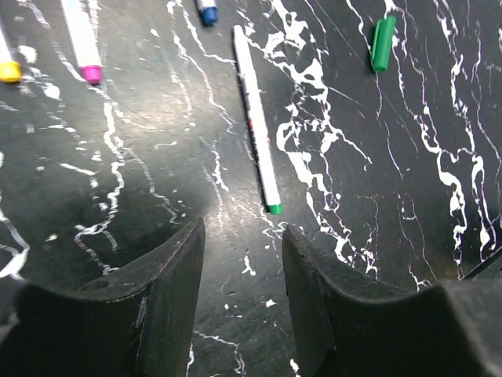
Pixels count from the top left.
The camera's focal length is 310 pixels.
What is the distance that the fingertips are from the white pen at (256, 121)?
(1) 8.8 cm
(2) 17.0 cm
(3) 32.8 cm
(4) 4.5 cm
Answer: (1) 8.8 cm
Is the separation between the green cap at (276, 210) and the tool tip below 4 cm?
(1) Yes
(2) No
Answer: (2) No
